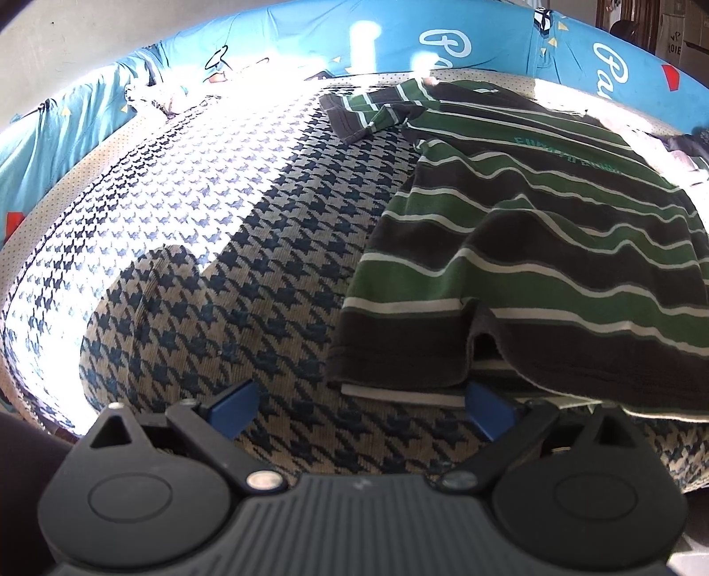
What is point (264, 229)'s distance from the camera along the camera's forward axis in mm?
239

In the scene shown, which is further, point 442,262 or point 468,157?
point 468,157

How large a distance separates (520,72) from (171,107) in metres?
0.642

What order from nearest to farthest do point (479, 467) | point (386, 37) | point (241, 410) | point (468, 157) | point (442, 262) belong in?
point (479, 467)
point (241, 410)
point (442, 262)
point (468, 157)
point (386, 37)

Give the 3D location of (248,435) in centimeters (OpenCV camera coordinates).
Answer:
(-6.2, 7.1, 16.4)

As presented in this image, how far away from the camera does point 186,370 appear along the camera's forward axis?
175 millimetres

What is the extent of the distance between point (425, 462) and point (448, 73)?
533mm

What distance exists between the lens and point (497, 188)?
0.250 metres

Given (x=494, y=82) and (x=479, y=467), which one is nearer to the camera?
(x=479, y=467)

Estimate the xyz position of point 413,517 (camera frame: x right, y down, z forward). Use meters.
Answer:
(0.009, 0.037, 0.049)

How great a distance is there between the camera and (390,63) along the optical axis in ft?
1.389

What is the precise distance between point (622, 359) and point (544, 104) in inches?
17.81

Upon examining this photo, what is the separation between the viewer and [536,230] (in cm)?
19.4

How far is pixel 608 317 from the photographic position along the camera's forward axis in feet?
0.509

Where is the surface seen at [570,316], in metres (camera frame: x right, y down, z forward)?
(0.116, 0.006, 0.159)

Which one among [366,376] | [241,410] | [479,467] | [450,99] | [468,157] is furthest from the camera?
[450,99]

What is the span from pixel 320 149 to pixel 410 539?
0.342 metres

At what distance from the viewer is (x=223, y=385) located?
170mm

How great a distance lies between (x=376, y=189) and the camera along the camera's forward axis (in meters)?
0.265

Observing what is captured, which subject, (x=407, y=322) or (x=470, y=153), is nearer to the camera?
(x=407, y=322)

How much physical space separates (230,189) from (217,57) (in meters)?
0.423

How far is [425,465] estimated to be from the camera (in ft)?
0.492

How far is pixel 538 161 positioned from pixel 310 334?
11.41 inches
